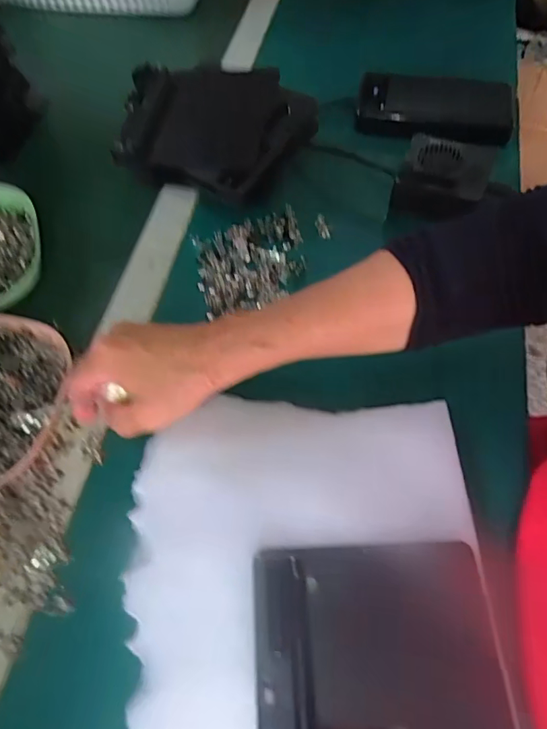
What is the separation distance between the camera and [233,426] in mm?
363

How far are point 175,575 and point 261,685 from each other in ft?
0.269

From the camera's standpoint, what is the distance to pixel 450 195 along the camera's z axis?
17.20 inches

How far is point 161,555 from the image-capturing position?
0.326 metres

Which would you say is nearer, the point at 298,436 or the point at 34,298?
the point at 298,436

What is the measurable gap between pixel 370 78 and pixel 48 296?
388mm

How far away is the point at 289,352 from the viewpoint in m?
0.326

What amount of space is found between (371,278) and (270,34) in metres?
0.652

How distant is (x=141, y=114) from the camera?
0.430 meters

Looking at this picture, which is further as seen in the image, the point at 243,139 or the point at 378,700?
the point at 243,139

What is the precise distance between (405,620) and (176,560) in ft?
0.545

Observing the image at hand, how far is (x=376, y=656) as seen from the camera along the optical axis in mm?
351

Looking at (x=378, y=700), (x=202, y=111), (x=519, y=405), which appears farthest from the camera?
(x=202, y=111)

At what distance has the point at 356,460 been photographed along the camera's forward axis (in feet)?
1.160

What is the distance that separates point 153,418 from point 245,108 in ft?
0.931

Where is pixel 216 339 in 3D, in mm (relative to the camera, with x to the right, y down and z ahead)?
(-37, -16, 327)

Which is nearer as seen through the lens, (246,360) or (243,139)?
(246,360)

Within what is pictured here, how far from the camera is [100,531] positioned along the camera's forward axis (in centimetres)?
33.7

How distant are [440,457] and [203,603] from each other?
0.180 m

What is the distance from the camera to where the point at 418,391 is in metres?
0.387

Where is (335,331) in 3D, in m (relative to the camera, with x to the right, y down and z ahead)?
(0.040, -0.021, 0.324)

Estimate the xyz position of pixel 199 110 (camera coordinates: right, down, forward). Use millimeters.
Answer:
(-64, -218, 431)

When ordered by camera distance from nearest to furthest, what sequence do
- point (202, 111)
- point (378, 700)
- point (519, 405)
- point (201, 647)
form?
point (201, 647)
point (378, 700)
point (519, 405)
point (202, 111)
